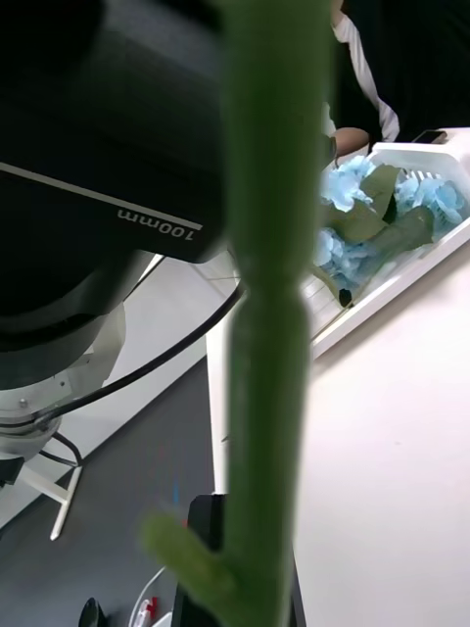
How far into the scene is the surface at 141,481, counting from the camera?
That's 2143 mm.

depth of the surface at 366,140
Estimated at 1165 mm.

Figure out whether the surface at 437,277 or the surface at 359,102 is nearer the camera.
The surface at 437,277 sits closer.

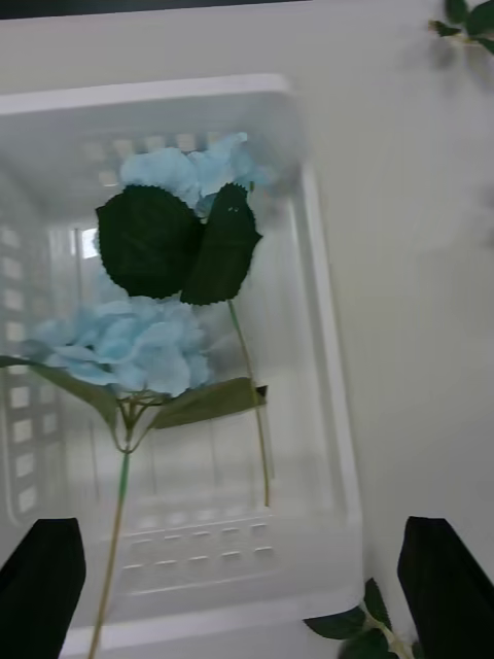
How far into the scene is the surface at 300,452, counting from the camera?
That's 371 mm.

depth of the box located at 330,339
Estimated at 352 mm.

Figure out whether the surface at 209,140 or the surface at 297,3 is nearer the camera.
The surface at 209,140 sits closer.

